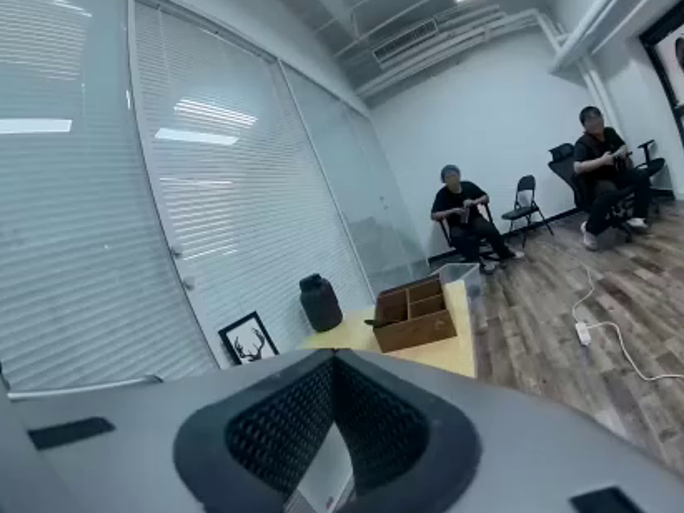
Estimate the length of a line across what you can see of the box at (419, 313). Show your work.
Real span: about 18.7 cm
Edge pixels: (374, 327), (444, 306)
Span in the image = sqrt((444 - 374)^2 + (327 - 306)^2) = 73 px
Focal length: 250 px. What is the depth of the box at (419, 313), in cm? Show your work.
Distance from the camera = focal length * real span / span in the image = 250 * 18.7 / 73 = 64.0 cm
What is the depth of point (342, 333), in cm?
85.5
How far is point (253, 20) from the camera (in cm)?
147.6
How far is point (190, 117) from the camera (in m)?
0.856
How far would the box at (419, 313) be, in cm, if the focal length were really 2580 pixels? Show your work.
Distance from the camera = focal length * real span / span in the image = 2580 * 18.7 / 73 = 660.9 cm
